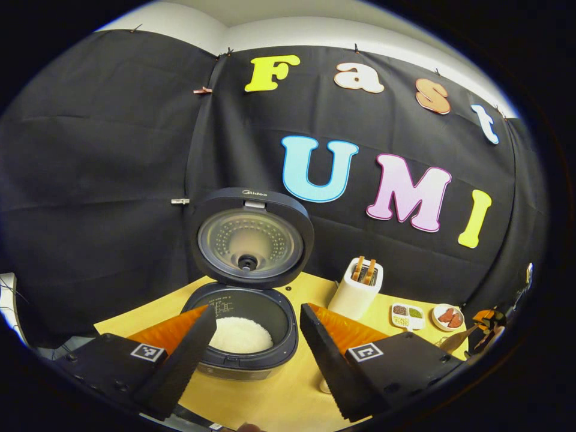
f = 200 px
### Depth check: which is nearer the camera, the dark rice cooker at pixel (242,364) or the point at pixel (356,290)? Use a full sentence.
From the camera's viewpoint, the closer of the dark rice cooker at pixel (242,364) and the point at pixel (356,290) is the dark rice cooker.

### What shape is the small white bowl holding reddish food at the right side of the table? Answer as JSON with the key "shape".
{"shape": "round"}

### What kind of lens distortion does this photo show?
fisheye distortion

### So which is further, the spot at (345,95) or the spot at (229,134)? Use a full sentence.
Ranking the spot at (345,95) and the spot at (229,134) by depth, the farther comes out as the spot at (229,134).

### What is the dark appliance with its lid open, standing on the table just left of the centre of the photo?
a rice cooker

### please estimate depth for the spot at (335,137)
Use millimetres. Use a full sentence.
The spot at (335,137) appears at a camera distance of 746 millimetres.

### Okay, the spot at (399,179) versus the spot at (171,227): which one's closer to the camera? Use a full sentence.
The spot at (399,179) and the spot at (171,227) differ in depth, and the closer of them is the spot at (399,179).

